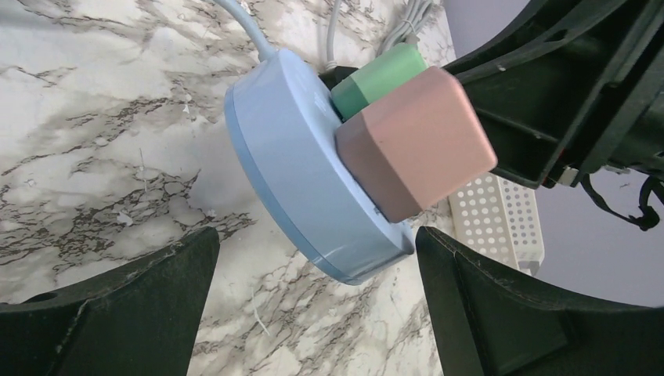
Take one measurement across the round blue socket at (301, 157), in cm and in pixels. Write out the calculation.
Actual size ≈ 8.9 cm
Edges: (250, 71), (372, 275)
Apparent size = √((372 - 250)² + (275 - 71)²) = 238 px
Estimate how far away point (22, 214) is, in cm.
16.6
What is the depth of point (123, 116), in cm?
20.7
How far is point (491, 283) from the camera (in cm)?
8.5
